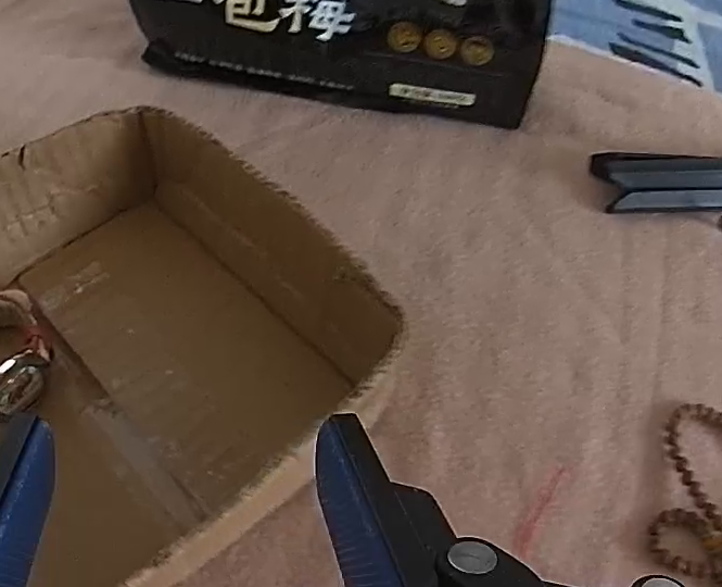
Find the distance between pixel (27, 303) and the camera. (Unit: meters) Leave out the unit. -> 0.254
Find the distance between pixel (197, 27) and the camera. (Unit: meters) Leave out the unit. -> 0.343
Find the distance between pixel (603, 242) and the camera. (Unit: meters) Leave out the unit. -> 0.331
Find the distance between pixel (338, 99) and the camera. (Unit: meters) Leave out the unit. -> 0.371
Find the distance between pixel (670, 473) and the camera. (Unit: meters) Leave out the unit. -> 0.258
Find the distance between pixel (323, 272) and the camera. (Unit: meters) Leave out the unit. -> 0.243
